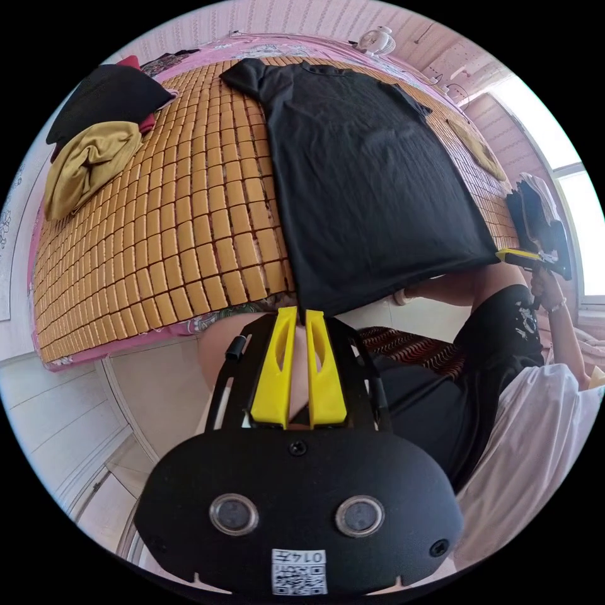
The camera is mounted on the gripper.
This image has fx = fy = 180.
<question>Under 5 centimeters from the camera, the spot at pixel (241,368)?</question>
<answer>no</answer>
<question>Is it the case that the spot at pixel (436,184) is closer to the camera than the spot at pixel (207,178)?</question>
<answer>no</answer>
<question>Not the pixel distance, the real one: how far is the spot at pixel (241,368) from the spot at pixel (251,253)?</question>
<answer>Straight line: 13.9 centimeters.</answer>
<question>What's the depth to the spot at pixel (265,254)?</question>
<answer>Roughly 18.5 centimeters from the viewpoint.</answer>
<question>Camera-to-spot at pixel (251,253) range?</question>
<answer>About 18.1 centimeters.</answer>
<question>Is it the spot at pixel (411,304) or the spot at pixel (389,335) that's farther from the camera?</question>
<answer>My answer is the spot at pixel (411,304).</answer>
